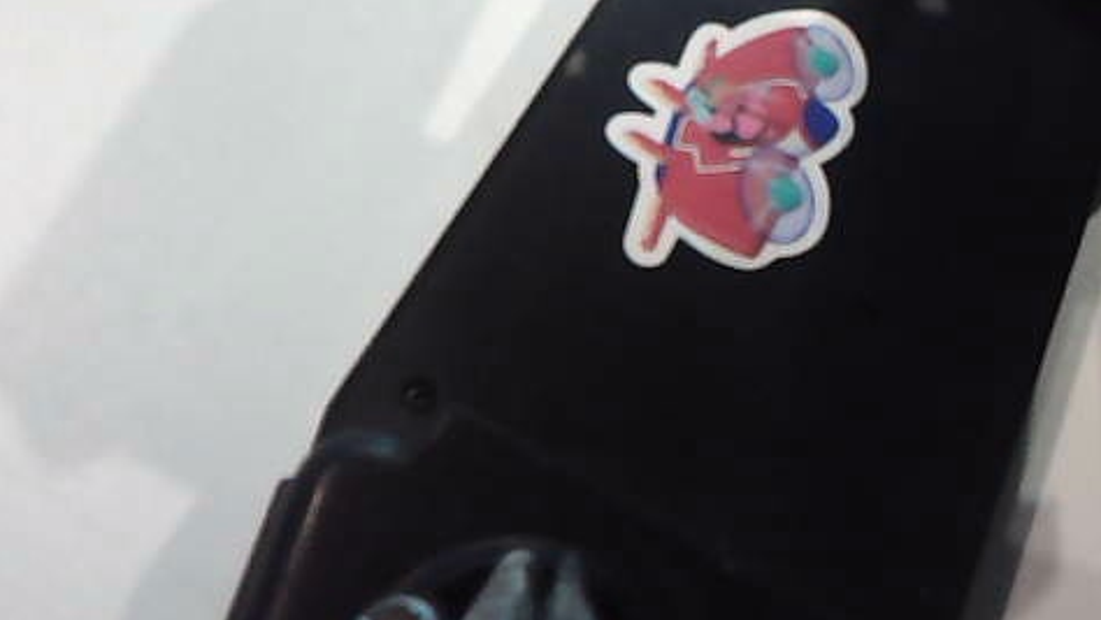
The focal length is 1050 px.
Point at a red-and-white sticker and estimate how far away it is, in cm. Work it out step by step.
Position in the image: (728, 140)
Edge pixels: (607, 139), (851, 139)
Size in the image = 851 - 607 = 244 px
Real size ≈ 3.6 cm
Depth = focal length × real size / size in the image = 1050 × 3.6 / 244 = 15.5 cm
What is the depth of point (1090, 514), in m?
0.177
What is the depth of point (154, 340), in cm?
14.8
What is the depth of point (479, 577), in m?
0.111
